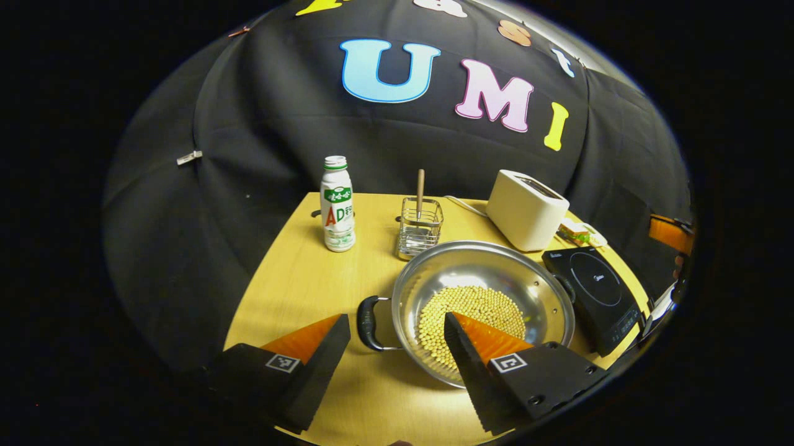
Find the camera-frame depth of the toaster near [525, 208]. 0.419 m
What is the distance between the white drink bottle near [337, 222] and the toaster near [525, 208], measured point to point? 0.421 m
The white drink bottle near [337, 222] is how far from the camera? 0.336 m
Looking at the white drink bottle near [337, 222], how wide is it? 0.054 m
